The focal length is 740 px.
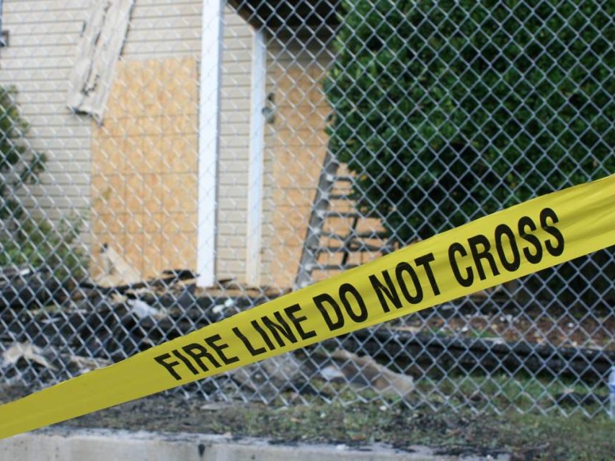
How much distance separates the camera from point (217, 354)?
221cm

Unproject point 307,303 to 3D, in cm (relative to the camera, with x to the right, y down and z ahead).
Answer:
(0, 21, 213)

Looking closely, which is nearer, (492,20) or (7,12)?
(492,20)

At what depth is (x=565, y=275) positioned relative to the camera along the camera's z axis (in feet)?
20.6

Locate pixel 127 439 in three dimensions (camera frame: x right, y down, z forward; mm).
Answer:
(-754, 873, 3095)

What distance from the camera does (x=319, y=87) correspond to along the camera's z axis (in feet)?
25.0

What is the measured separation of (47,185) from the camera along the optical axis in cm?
943

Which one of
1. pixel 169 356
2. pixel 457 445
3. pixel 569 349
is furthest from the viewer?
pixel 569 349

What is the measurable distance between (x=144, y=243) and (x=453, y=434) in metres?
6.59

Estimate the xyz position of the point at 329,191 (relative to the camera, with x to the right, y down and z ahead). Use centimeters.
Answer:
(21, -36, 701)

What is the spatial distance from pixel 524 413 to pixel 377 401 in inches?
28.7

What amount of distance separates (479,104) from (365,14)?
84.6 inches

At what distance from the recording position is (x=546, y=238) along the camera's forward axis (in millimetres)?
2002

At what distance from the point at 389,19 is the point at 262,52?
3.00 m

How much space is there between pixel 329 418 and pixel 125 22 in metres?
7.16

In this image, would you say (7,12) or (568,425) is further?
(7,12)

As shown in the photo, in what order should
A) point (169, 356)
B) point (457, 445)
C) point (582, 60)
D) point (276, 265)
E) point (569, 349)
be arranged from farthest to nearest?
point (276, 265) → point (582, 60) → point (569, 349) → point (457, 445) → point (169, 356)

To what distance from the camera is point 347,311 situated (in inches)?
83.5

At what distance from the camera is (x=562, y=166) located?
18.1 ft

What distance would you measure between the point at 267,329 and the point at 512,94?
3.70m

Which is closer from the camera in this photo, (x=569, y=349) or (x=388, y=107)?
(x=569, y=349)

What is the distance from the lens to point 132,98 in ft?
30.5

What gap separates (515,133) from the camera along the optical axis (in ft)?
18.2
